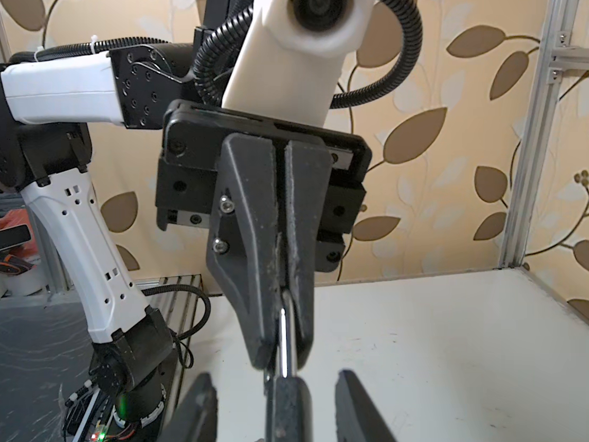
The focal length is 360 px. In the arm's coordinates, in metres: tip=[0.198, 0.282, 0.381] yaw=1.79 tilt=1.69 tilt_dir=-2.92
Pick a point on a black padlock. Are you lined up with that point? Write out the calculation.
Black padlock: at (287, 440)
Spot straight below the gripper: (273, 390)
Gap right in the picture ≈ 0.002 m
Gap up in the picture ≈ -0.012 m
Picture right, in the arm's axes = (cos(yaw), sin(yaw)) = (cos(1.79), sin(1.79)) = (-0.217, 0.976)
Picture up, in the arm's axes = (-sin(yaw), cos(yaw)) = (-0.976, -0.217)
Move = gap right × picture right + gap up × picture up = 0.002 × (-0.217, 0.976) + (-0.012) × (-0.976, -0.217) = (0.011, 0.005) m
Goal = tip + move = (0.198, 0.282) + (0.011, 0.005) = (0.209, 0.287) m
Distance to move = √(0.011² + 0.005²) = 0.012 m
Lined up (within 0.02 m)? 0.012 < 0.02, so yes
